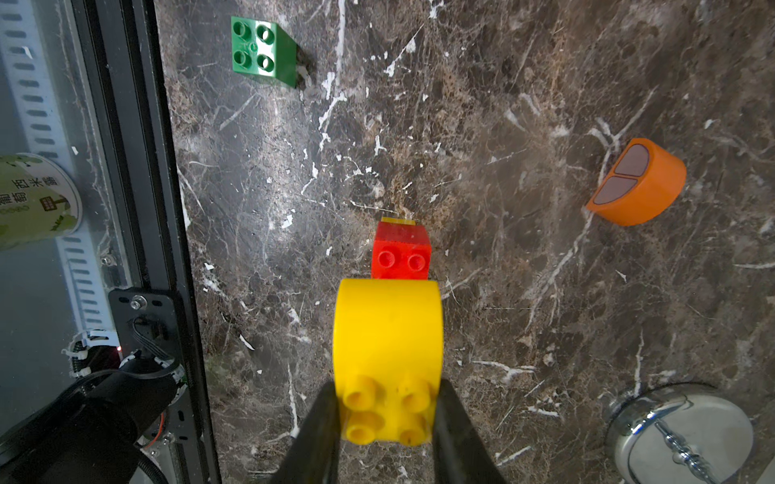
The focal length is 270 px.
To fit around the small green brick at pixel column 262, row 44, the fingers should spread 4.4 centimeters.
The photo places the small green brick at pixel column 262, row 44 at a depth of 18.7 centimeters.
